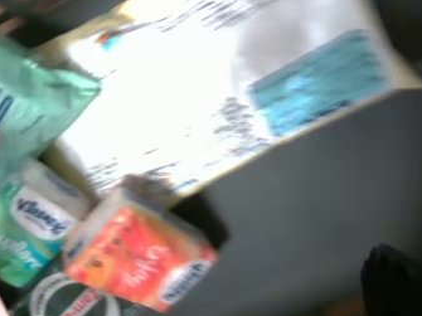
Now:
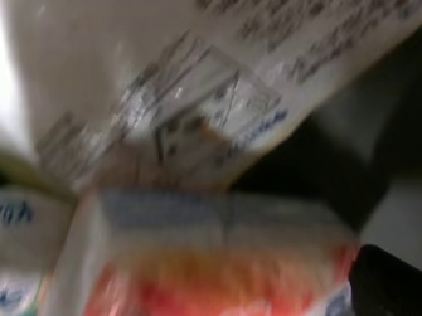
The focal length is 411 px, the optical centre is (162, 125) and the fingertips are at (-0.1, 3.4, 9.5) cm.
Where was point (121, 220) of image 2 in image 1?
[128, 197]
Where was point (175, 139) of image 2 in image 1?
[151, 178]
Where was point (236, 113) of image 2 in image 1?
[176, 175]
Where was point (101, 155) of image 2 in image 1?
[119, 178]
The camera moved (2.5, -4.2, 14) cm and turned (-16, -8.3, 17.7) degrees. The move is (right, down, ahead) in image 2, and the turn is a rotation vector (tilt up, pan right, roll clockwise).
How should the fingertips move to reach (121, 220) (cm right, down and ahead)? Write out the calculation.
In image 1: (128, 197)
Lens distortion: small
Corrected for the turn = (128, 197) rotated by (16, 8.3, -17.7) degrees = (193, 81)
Parallax in y = 81 - 220 = -139 px
Pixels from centre = 81 - 125 = -44 px
Depth = (focal length * move down - pixels from centre * move ahead) / parallax = (411 * (-4.2) - (-44) * 14) / (-139) = (-1726.2 - (-616)) / (-139) = -1110.2 / (-139) = 8.0 cm
Right of the camera = (x - centre x) * depth / focal length = (121 - 162) * 8.0 / 411 = -0.8 cm
Down from the camera = (y - centre y) * depth / focal length = (220 - 125) * 8.0 / 411 = 1.8 cm
Offset = (right, down, depth) - fingertips = (-0.8, 1.8, 8.0) - (-0.1, 3.4, 9.5) = (-0.7, -1.6, -1.5) cm
Between the fingers? no
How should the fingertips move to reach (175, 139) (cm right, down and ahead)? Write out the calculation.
In image 1: (151, 178)
Lens distortion: small
Corrected for the turn = (151, 178) rotated by (16, 8.3, -17.7) degrees = (209, 56)
Parallax in y = 56 - 139 = -83 px
Pixels from centre = 56 - 125 = -69 px
Depth = (focal length * move down - pixels from centre * move ahead) / parallax = (411 * (-4.2) - (-69) * 14) / (-83) = (-1726.2 - (-966)) / (-83) = -760.2 / (-83) = 9.2 cm
Right of the camera = (x - centre x) * depth / focal length = (175 - 162) * 9.2 / 411 = 0.3 cm
Down from the camera = (y - centre y) * depth / focal length = (139 - 125) * 9.2 / 411 = 0.3 cm
Offset = (right, down, depth) - fingertips = (0.3, 0.3, 9.2) - (-0.1, 3.4, 9.5) = (0.4, -3.1, -0.3) cm
Between the fingers? no
